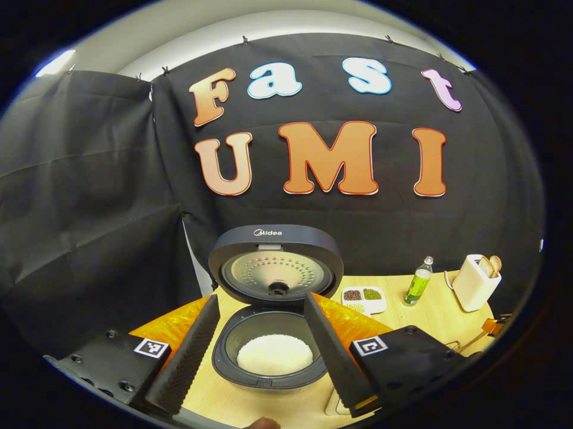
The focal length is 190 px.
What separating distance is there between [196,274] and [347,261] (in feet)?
3.27

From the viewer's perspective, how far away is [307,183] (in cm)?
71.8

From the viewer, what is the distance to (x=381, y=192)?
0.64 meters

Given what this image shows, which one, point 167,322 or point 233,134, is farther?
point 233,134

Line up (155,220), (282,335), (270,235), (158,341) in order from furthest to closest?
1. (155,220)
2. (282,335)
3. (270,235)
4. (158,341)

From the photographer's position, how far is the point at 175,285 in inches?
35.69

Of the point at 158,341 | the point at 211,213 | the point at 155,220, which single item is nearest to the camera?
the point at 158,341

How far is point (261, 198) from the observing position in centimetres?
81.2

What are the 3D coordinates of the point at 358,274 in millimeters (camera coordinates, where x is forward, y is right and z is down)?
(757, 322, 294)

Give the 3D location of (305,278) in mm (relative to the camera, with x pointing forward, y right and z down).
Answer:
(338, 38, 135)

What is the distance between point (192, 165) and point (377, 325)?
3.506 ft

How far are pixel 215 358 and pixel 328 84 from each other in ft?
3.19

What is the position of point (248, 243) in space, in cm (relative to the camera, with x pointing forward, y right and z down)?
(25.2, -5.1, 4.5)

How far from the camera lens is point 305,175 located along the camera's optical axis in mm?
709

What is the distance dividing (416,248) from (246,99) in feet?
3.31

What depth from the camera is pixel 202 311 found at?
0.11 meters

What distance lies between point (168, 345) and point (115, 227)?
2.650 feet

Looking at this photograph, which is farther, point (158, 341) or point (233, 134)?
point (233, 134)

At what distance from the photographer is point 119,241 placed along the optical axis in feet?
1.84

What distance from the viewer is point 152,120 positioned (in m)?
0.79

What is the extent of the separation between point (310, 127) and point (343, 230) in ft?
1.51

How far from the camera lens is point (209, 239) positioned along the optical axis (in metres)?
1.08

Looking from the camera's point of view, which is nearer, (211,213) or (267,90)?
(267,90)
